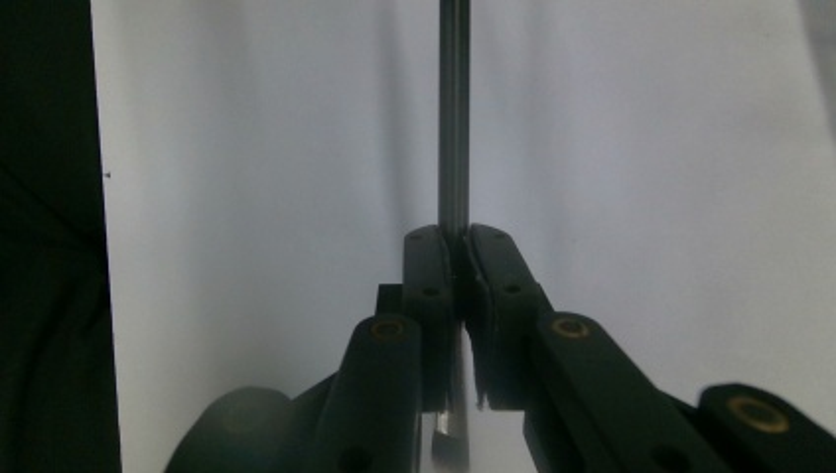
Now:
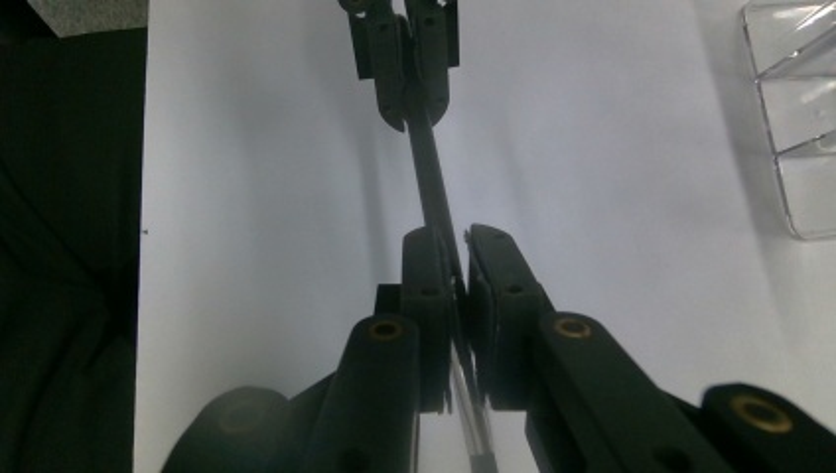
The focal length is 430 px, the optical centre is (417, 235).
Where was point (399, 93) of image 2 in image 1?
moved
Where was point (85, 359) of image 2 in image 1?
[82, 322]
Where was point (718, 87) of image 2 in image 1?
out of view
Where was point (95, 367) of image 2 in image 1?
[93, 330]
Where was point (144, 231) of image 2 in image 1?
[107, 174]
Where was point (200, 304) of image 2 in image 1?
[177, 254]
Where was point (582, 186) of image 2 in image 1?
[619, 93]
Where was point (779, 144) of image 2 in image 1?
out of view
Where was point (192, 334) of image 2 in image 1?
[171, 287]
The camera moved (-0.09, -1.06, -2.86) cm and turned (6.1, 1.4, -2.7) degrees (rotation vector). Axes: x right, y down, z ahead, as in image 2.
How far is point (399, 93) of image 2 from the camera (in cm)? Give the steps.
Match in image 1: it moved, so can't triangulate
Estimated depth: about 12.3 cm
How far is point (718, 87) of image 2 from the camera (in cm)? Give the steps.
Match in image 1: out of view, so can't triangulate
Estimated depth: about 21.4 cm
